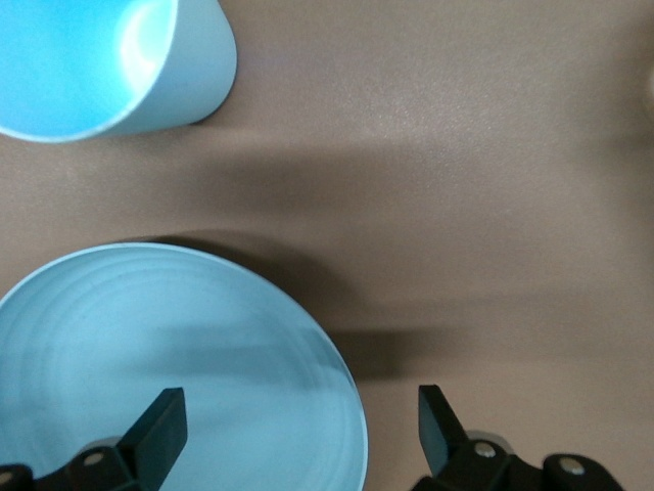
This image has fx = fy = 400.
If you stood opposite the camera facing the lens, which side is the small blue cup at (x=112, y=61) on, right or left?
right
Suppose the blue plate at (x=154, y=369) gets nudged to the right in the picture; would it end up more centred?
yes
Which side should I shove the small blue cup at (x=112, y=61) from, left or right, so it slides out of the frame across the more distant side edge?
left
